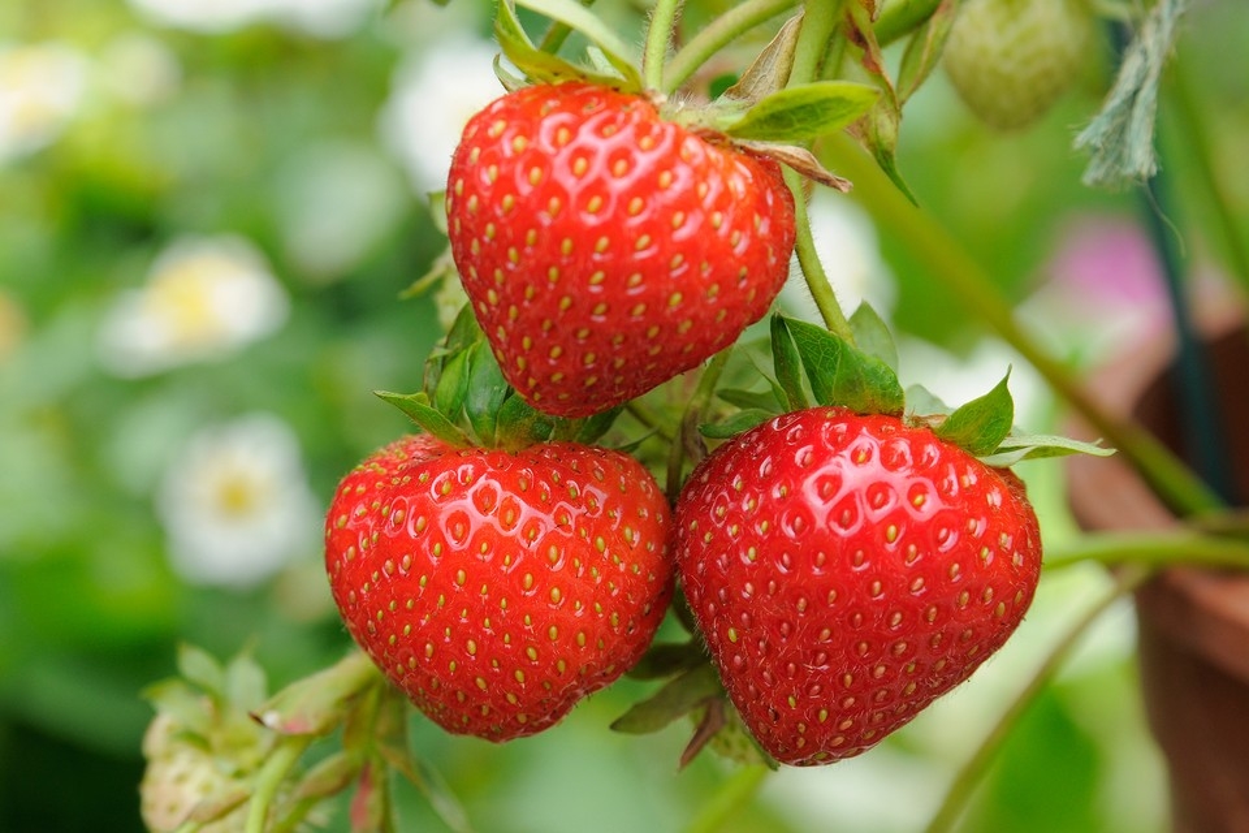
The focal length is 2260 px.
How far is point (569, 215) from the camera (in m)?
0.201
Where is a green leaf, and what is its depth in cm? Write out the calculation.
Pixel: (804, 112)
Edge pixels: (725, 132), (880, 94)
Apparent size = sqrt((880 - 725)^2 + (132 - 94)^2) = 160 px
Actual size ≈ 1.4 cm
Depth = focal length * actual size / apparent size = 2260 * 1.4 / 160 = 19.8 cm
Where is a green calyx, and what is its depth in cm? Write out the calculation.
Pixel: (880, 391)
Edge pixels: (724, 391), (1110, 449)
Apparent size = sqrt((1110 - 724)^2 + (449 - 391)^2) = 390 px
Actual size ≈ 3.8 cm
Depth = focal length * actual size / apparent size = 2260 * 3.8 / 390 = 22.0 cm
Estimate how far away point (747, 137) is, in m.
0.207
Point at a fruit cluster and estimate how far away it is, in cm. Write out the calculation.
Pixel: (591, 530)
Edge pixels: (450, 171), (908, 717)
Apparent size = sqrt((908 - 450)^2 + (717 - 171)^2) = 713 px
Actual size ≈ 6.7 cm
Depth = focal length * actual size / apparent size = 2260 * 6.7 / 713 = 21.2 cm
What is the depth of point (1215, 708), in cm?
30.7
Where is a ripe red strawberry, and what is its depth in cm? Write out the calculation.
Pixel: (848, 574)
Edge pixels: (703, 634), (1028, 504)
Apparent size = sqrt((1028 - 703)^2 + (634 - 504)^2) = 350 px
Actual size ≈ 3.3 cm
Depth = focal length * actual size / apparent size = 2260 * 3.3 / 350 = 21.3 cm
